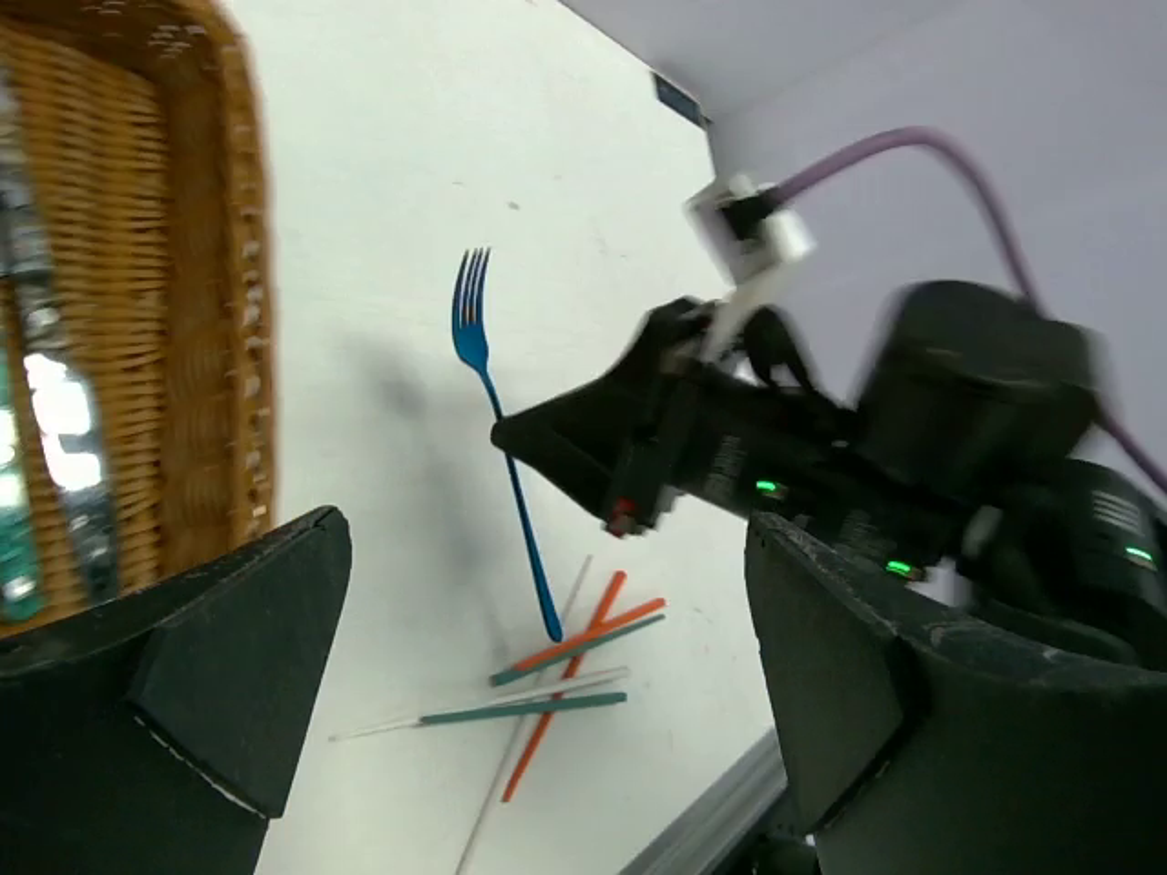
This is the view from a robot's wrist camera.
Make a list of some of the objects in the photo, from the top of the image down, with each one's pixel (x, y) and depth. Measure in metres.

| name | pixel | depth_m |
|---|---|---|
| brown wicker basket | [139, 132] | 0.312 |
| white stick | [595, 679] | 0.499 |

